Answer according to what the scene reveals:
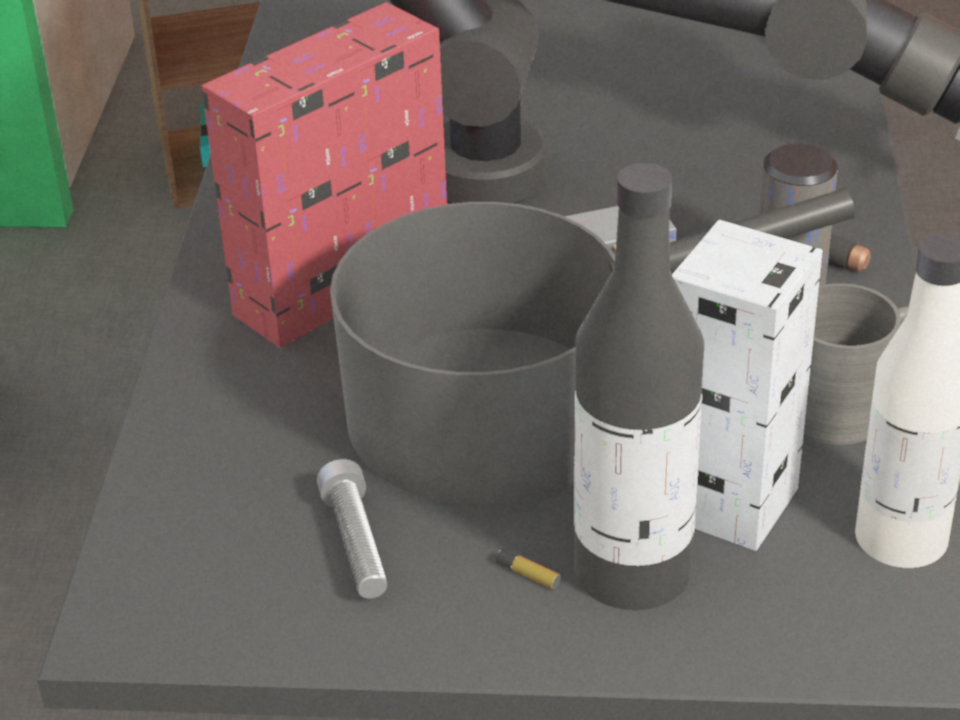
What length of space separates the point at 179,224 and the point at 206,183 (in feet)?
4.420

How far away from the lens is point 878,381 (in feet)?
3.822

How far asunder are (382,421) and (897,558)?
0.349 metres

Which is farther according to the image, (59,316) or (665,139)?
(59,316)

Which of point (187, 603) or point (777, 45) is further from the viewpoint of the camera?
point (777, 45)

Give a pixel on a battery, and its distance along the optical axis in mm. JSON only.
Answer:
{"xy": [528, 568], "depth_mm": 1224}

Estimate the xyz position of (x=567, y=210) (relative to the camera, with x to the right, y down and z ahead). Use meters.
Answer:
(0.072, -0.123, 1.563)

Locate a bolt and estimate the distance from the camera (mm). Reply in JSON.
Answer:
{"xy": [353, 524], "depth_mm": 1239}

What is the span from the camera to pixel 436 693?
3.803ft

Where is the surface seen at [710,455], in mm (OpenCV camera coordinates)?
(148, 61, 1216)

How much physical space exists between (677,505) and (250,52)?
2.643 ft

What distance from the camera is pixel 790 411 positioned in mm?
1214

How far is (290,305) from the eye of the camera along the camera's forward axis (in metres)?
1.414

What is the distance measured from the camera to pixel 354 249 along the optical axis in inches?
52.29

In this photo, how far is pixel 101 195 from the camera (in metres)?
3.006

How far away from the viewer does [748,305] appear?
1.130 meters

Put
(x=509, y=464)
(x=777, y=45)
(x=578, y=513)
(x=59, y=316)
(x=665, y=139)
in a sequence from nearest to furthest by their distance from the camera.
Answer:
(x=578, y=513) → (x=509, y=464) → (x=777, y=45) → (x=665, y=139) → (x=59, y=316)

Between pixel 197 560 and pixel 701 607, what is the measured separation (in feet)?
1.086

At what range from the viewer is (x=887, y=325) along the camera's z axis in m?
1.320
